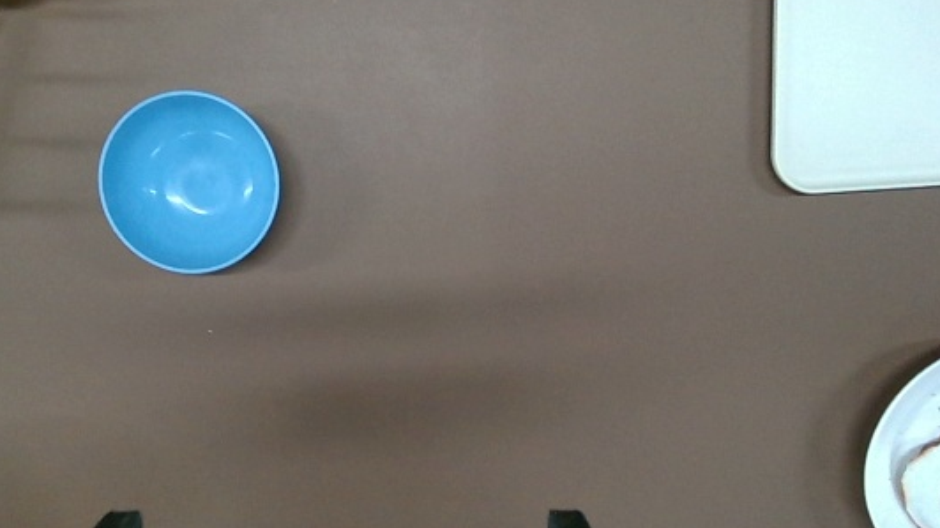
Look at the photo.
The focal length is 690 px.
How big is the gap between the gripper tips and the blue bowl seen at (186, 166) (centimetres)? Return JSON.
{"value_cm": 42.6}
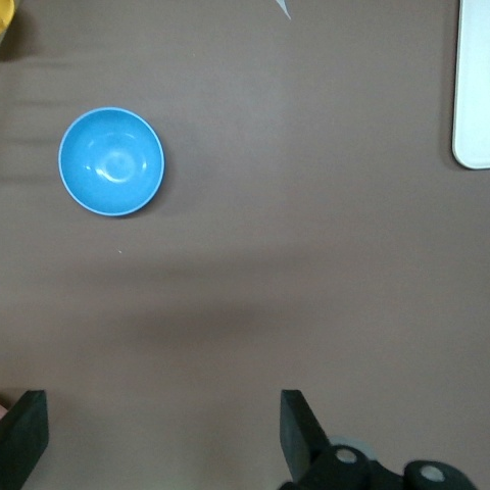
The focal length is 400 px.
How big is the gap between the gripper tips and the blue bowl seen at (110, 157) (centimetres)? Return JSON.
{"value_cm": 42.3}
